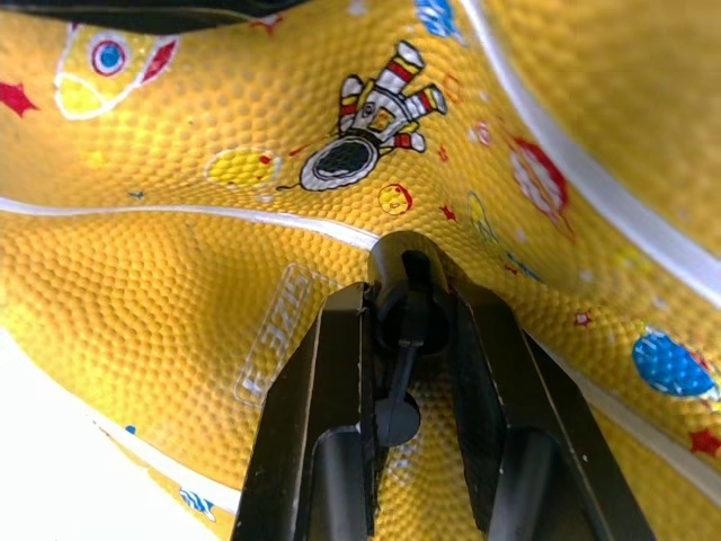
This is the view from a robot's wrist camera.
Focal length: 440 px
Operator: Does point (533, 232) sit beyond the 30 mm mark from the camera? Answer yes or no.
Robot: Yes.
Operator: Measure how far point (47, 325) and point (390, 259) are from each other. I need it in millimetres.
Robot: 65
Operator: Find the depth of point (432, 442). I need it in millimetres.
Robot: 94
